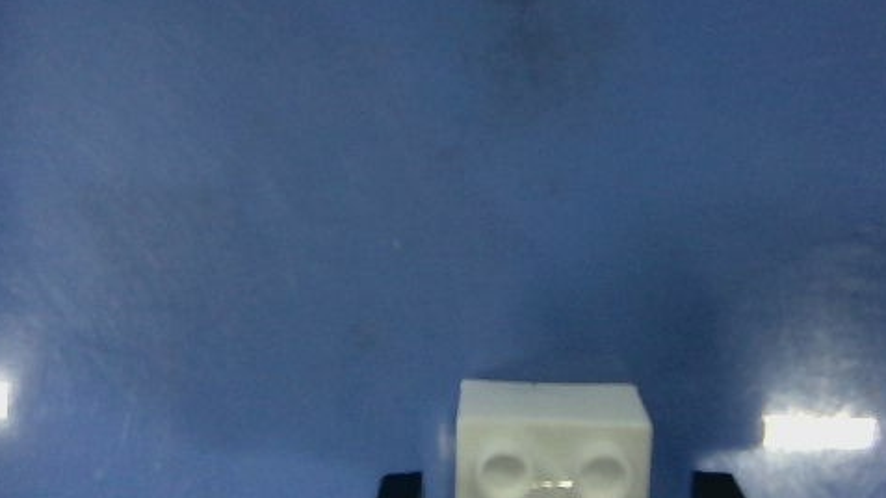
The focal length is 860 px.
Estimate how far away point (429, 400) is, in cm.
16.2
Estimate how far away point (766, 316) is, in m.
0.158
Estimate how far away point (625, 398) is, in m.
0.154
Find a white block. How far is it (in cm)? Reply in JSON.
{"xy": [554, 456], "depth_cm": 14.3}
